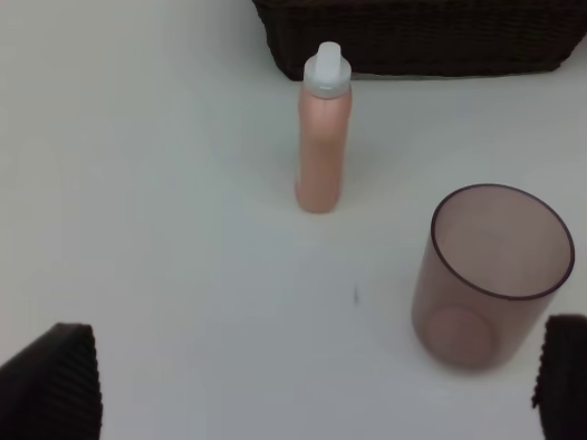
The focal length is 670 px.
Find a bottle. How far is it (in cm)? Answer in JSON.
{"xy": [324, 134], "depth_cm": 41.3}
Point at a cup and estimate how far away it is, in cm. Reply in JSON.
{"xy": [491, 276], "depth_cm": 40.1}
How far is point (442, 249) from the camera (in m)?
0.385
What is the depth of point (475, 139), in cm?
52.3
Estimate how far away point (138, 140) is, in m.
0.508
